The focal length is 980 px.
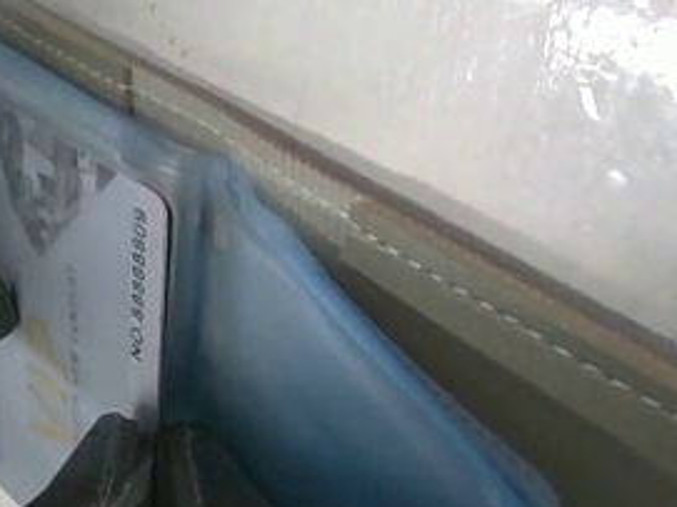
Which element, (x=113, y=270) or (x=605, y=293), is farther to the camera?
(x=113, y=270)

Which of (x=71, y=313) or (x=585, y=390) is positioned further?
(x=71, y=313)

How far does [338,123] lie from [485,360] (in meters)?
0.032

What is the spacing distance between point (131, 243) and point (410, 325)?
0.041 meters

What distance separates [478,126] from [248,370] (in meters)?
0.045

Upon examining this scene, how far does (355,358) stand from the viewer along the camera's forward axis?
4.43 inches

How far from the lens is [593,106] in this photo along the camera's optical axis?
0.310ft

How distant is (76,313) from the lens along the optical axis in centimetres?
14.7

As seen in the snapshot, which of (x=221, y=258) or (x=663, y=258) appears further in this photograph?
(x=221, y=258)

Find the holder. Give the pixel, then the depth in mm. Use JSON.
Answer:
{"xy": [628, 423], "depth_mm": 99}

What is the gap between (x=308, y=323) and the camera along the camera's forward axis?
0.383 feet

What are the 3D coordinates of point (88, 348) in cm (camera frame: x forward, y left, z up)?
(14.7, 3.8, -1.5)

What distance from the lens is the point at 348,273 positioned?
0.120 m

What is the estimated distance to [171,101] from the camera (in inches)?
5.19

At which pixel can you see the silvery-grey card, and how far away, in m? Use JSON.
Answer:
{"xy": [91, 308], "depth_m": 0.143}

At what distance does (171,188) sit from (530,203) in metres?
0.047

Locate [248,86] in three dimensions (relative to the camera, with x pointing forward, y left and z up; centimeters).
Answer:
(12.4, 1.1, 2.1)

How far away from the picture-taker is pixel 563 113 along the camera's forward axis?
0.097 meters

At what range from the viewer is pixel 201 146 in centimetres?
13.0
